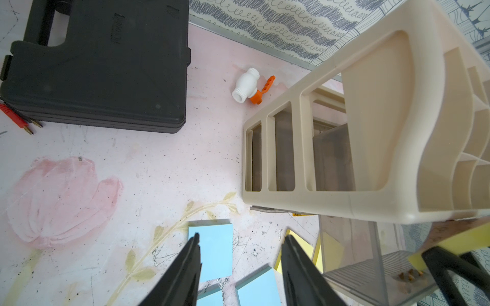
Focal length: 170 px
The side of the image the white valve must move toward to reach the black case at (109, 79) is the left.
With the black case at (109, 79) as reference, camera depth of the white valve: farther.
